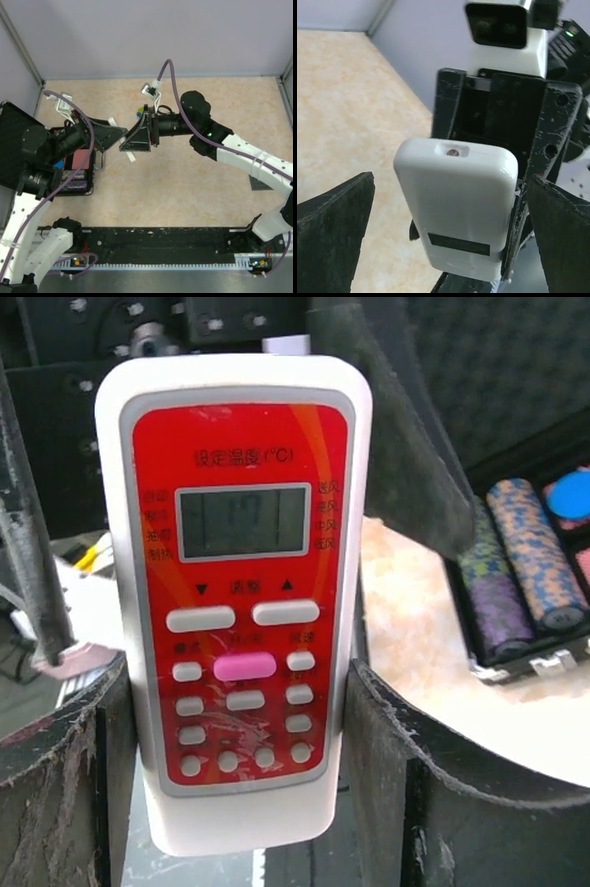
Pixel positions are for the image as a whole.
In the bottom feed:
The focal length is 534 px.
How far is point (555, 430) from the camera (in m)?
0.50
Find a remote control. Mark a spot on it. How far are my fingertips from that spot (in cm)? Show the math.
Where the fingertips would meet: pixel (245, 669), depth ~ 14.9 cm
Remote control: pixel (236, 592), depth ~ 11.2 cm
Forward = object depth - fingertip depth = 11.2 - 14.9 = -3.7 cm
Right of the fingertips ~ -0.1 cm
Down from the fingertips ~ -2.1 cm
Straight-line distance = sqrt(forward**2 + right**2 + down**2) = sqrt((-3.7)**2 + (-0.1)**2 + (-2.1)**2) = 4.3 cm
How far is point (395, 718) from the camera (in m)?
0.10
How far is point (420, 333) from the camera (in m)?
0.49
